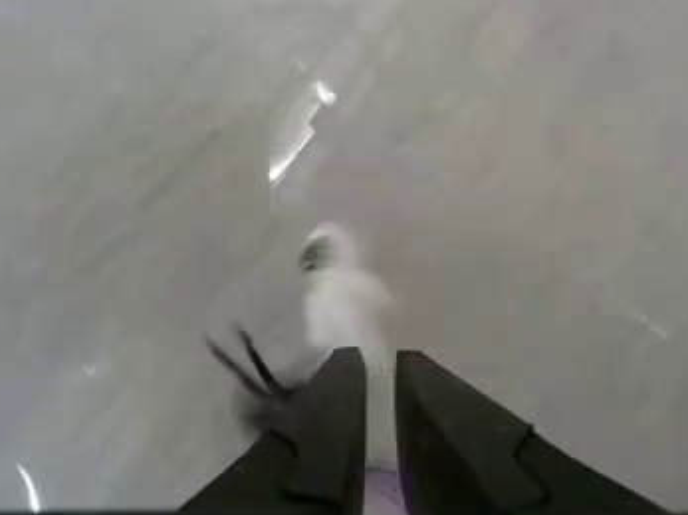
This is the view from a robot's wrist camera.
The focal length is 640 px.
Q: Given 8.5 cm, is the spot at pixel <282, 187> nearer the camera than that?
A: No
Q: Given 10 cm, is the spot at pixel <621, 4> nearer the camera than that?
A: No
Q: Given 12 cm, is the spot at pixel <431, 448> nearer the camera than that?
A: Yes
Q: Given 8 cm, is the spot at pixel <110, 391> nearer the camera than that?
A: No
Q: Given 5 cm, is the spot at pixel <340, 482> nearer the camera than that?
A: No
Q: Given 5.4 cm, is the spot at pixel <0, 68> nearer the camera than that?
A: No
